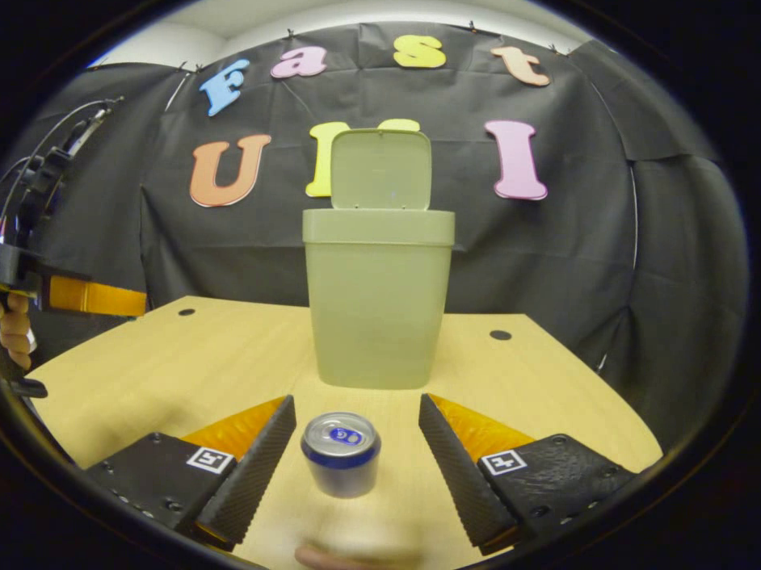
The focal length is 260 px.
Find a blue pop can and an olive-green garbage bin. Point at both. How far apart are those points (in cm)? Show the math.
Blue pop can: at (341, 451), depth: about 12.8 cm
Olive-green garbage bin: at (376, 303), depth: about 33.0 cm
Difference in the image plane: about 9.6 cm
Depth difference = 33.0 - 12.8 = 20.2 cm
Distance = sqrt(difference in the image plane^2 + depth difference^2) = sqrt(9.6^2 + 20.2^2) = 22.4 cm
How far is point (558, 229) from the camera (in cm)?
58.2
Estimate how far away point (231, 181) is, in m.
0.719
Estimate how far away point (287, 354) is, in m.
0.477
